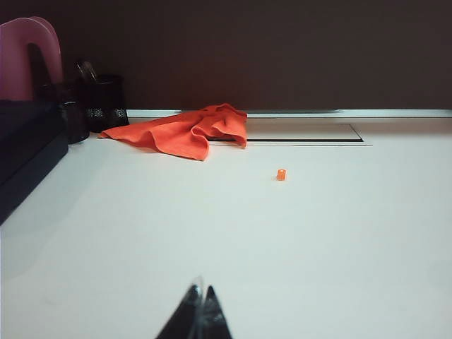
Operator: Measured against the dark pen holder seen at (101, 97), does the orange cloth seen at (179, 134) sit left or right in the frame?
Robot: right
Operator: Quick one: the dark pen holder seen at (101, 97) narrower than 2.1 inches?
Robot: No
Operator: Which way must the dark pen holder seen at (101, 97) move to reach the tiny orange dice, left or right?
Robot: right
